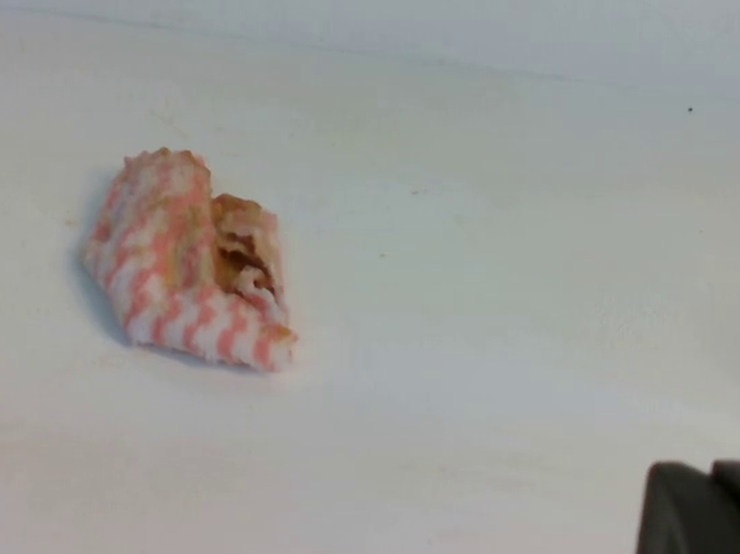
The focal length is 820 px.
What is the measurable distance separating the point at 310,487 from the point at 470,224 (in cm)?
18.9

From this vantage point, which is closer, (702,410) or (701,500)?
(701,500)

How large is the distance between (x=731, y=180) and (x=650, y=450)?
0.792 feet

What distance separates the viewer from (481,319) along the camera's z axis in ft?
1.243

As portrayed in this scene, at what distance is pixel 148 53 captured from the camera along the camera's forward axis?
20.63 inches

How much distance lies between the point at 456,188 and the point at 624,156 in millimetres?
123

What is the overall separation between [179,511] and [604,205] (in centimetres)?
29.6

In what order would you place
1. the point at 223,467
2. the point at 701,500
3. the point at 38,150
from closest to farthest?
the point at 701,500, the point at 223,467, the point at 38,150

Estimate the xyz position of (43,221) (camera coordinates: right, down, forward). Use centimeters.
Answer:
(-15.3, -2.6, 39.0)

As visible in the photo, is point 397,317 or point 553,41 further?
point 553,41

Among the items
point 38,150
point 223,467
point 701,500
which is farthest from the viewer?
point 38,150

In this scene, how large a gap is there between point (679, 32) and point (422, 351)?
13.52 inches

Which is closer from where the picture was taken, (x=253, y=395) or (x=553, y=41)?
(x=253, y=395)

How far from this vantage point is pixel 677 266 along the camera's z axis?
1.414 ft

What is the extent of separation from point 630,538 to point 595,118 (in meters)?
0.321

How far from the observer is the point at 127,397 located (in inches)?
12.46

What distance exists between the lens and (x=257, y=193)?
432mm

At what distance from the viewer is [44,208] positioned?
1.302 feet

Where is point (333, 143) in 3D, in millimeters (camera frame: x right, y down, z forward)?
(-21, -77, 479)

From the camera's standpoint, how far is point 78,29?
1.754 ft

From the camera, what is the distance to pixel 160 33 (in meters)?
0.546

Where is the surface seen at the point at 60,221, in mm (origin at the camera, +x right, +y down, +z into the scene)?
(-146, -26, 391)

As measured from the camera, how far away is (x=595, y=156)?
0.508m
